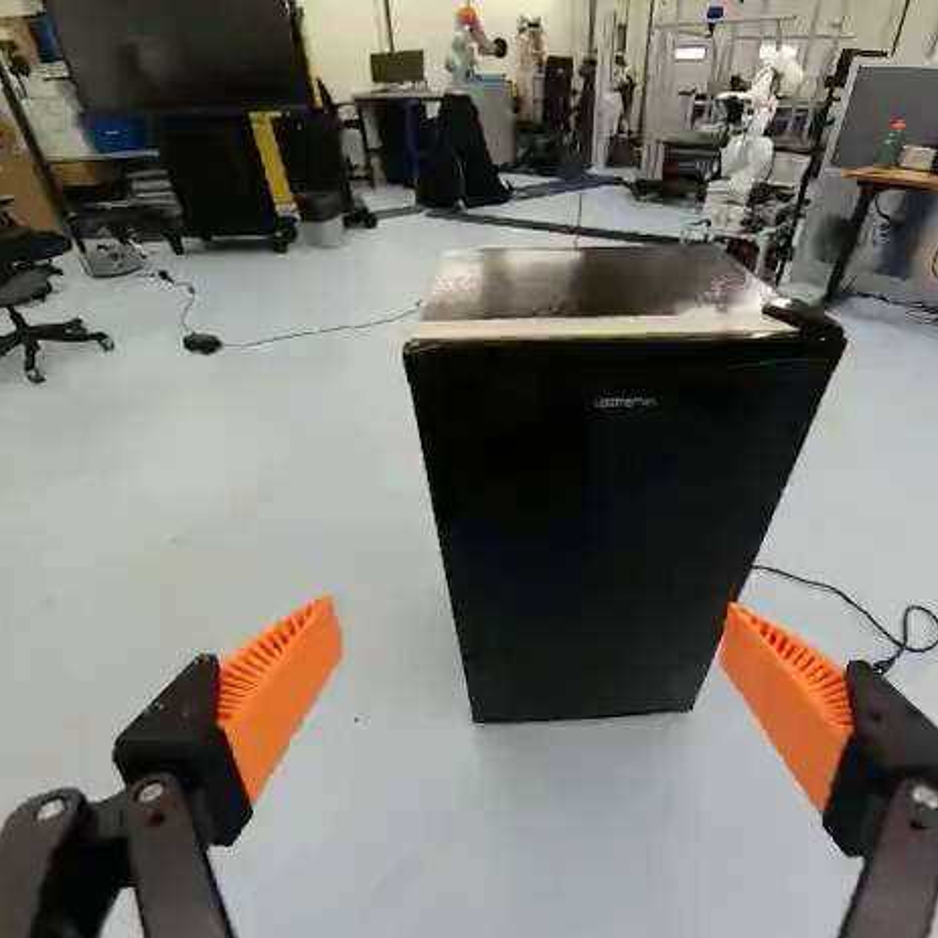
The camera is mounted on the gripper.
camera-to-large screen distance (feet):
9.8
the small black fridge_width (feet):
1.5
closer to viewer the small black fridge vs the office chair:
small black fridge
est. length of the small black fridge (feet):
2.9
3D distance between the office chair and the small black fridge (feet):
9.7
